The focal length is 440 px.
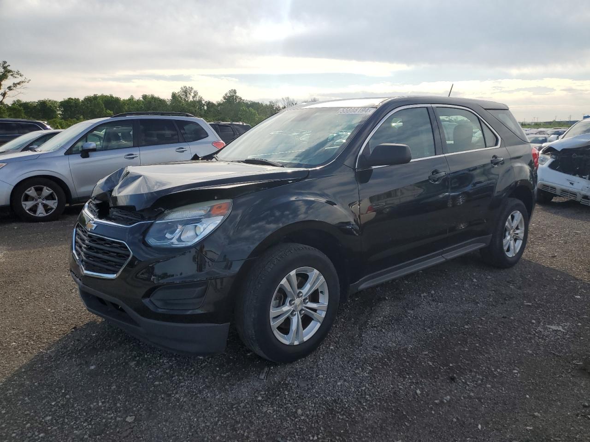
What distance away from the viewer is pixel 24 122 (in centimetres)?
1356

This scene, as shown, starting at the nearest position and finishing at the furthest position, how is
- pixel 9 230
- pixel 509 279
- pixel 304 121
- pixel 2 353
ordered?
pixel 2 353
pixel 304 121
pixel 509 279
pixel 9 230

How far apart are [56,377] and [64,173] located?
5480 millimetres

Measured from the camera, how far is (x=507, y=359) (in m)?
3.04

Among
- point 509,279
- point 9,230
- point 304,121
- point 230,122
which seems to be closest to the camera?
point 304,121

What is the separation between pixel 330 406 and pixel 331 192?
1.38 metres

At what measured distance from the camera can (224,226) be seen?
257 cm

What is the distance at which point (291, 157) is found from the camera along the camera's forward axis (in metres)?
3.43

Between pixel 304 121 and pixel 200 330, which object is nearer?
pixel 200 330

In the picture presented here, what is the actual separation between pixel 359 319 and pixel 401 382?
902 millimetres

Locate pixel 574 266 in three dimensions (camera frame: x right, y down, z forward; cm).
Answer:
(318, 52, 499)

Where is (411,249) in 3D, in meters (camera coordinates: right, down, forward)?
(0.97, 0.24, 3.66)

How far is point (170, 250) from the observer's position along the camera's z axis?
8.20ft

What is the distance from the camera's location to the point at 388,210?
11.1 ft

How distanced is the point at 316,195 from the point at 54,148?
634cm

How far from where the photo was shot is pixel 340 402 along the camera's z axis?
2.58 meters

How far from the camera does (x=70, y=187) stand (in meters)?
7.52

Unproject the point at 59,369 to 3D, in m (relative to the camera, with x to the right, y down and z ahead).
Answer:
(-1.56, 0.99, 2.91)

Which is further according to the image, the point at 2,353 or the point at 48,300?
the point at 48,300

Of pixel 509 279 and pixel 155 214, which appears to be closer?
pixel 155 214

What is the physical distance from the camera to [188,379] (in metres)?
2.82

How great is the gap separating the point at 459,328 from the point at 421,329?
0.32m

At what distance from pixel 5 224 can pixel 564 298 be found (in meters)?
8.05
